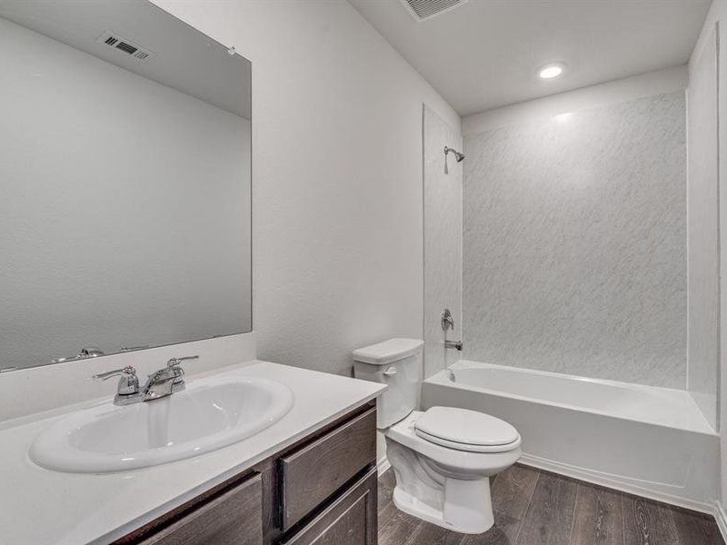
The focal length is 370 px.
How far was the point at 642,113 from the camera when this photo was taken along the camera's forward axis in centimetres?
256

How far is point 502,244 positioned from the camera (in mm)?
3073

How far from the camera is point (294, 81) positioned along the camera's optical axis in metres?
1.60

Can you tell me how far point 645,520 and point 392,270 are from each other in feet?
5.83

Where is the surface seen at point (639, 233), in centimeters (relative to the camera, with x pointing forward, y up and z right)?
(257, 27, 194)

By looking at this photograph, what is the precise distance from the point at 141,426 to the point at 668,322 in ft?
9.94

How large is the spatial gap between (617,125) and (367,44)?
75.1 inches

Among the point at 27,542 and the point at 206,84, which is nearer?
the point at 27,542

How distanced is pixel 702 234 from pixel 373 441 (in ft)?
7.41

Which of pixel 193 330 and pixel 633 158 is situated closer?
pixel 193 330

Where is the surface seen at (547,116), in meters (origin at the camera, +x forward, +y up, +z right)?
(2.90, 1.23, 1.45)

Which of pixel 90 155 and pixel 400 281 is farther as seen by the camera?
pixel 400 281

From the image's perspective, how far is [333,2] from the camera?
72.0 inches

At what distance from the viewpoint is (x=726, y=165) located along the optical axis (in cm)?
162

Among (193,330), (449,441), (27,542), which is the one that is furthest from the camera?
(449,441)

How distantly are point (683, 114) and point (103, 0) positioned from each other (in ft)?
10.4

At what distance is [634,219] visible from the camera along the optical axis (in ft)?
8.47

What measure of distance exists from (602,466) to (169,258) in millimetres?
2429

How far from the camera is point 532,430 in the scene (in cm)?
226

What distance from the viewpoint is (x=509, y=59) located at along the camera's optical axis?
94.1 inches

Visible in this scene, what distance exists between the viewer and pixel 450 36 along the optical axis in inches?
85.5

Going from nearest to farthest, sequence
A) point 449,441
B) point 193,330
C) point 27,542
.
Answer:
point 27,542 → point 193,330 → point 449,441

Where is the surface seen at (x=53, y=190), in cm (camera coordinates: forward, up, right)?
(94, 20, -75)
